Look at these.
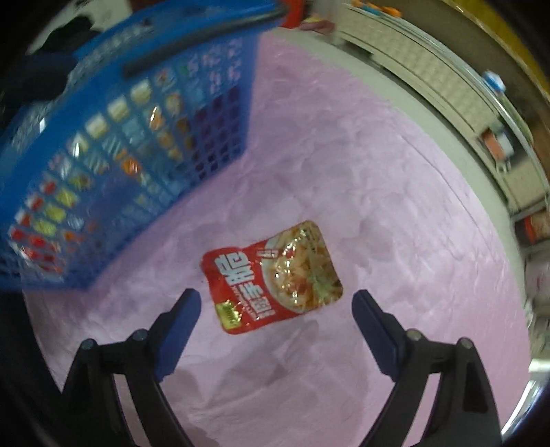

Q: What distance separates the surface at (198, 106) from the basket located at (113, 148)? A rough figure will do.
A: approximately 57 millimetres
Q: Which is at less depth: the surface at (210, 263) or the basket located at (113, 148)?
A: the basket located at (113, 148)
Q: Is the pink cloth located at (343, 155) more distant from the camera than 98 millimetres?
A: yes
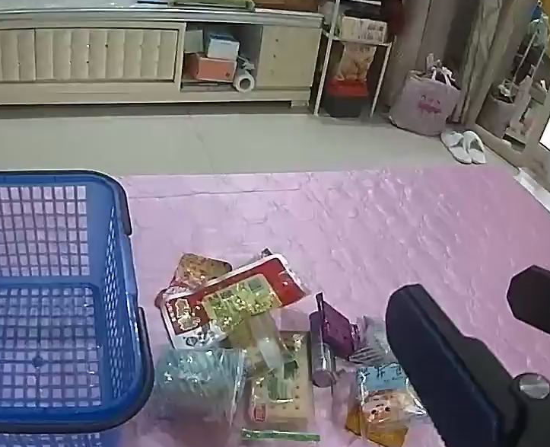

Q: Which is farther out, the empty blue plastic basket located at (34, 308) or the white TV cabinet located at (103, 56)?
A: the white TV cabinet
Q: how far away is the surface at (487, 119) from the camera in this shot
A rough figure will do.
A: approximately 2239 millimetres
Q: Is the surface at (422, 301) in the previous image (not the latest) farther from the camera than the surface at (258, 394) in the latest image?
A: no
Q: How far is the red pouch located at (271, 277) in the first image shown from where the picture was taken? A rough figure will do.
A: approximately 146 millimetres
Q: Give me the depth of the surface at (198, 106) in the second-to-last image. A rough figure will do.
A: approximately 106 millimetres
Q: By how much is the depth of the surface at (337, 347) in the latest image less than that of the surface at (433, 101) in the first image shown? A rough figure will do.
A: 353 millimetres
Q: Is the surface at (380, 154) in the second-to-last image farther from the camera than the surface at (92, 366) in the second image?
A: no
